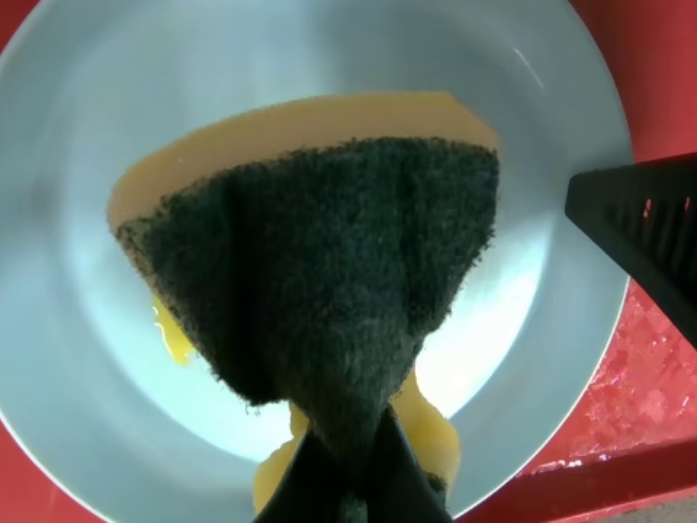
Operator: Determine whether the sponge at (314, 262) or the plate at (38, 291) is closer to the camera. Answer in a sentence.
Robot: That's the sponge.
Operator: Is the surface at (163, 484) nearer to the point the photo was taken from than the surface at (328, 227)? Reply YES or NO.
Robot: NO
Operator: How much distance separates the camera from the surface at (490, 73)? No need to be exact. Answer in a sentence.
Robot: That's 0.15 m.
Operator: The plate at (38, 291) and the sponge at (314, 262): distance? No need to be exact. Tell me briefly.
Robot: About 0.10 m, straight-line.
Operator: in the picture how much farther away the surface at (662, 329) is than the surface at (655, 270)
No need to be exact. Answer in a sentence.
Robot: The surface at (662, 329) is farther by 0.06 m.
